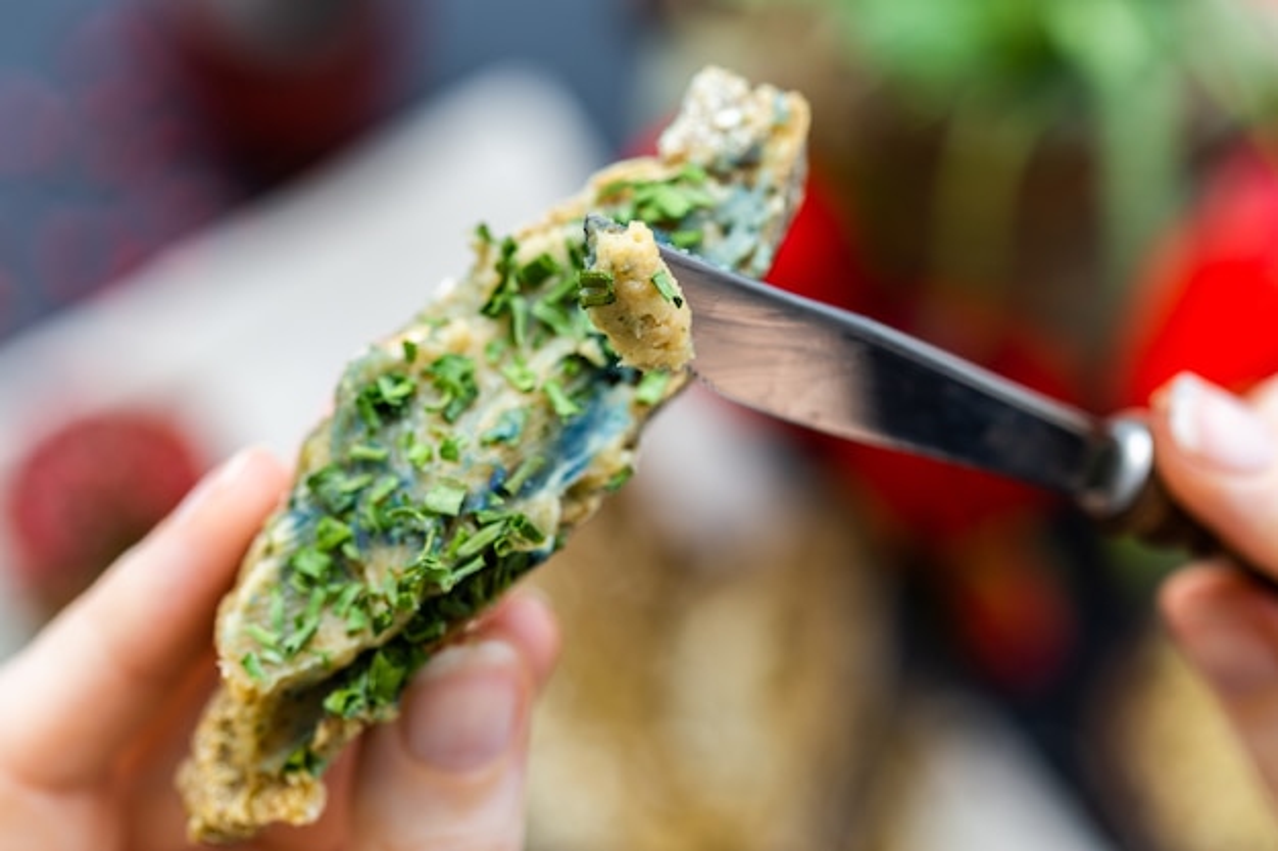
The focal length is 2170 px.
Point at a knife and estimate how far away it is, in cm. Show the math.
Location: (921, 401)
Edges: (664, 258), (1219, 547)
Apparent size = √((1219 − 664)² + (547 − 258)²) = 626 px
Real size ≈ 6.5 cm
Depth = focal length × real size / apparent size = 2170 × 6.5 / 626 = 22.5 cm
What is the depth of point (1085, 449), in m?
0.252
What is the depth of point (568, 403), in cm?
22.0
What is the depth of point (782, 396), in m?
0.216
